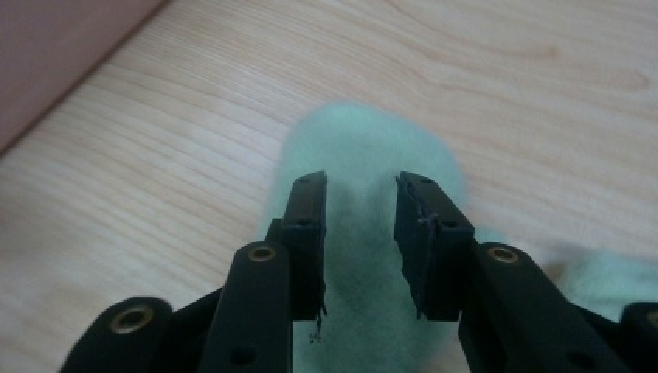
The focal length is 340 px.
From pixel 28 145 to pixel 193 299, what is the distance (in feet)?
0.36

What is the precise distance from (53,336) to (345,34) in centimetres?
17.8

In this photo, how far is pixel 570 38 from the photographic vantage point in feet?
0.56

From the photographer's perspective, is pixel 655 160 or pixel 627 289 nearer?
pixel 627 289

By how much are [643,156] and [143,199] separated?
0.21 metres

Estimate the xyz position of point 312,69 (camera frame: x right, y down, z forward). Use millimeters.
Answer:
(-7, -58, 165)

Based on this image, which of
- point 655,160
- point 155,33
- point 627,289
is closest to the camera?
point 627,289

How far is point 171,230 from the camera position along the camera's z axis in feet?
0.43

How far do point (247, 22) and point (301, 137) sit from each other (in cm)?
8.1

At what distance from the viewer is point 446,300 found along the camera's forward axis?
0.07 metres

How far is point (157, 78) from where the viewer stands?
16.5 cm

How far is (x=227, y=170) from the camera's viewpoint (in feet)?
0.47

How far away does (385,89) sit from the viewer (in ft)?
0.52

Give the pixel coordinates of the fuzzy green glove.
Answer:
[365, 148]

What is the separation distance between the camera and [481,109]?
15.3 cm

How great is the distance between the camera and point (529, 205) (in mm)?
134

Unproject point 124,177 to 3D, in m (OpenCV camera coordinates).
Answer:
(-0.086, -0.004, 0.143)

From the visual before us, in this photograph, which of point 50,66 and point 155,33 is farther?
point 155,33
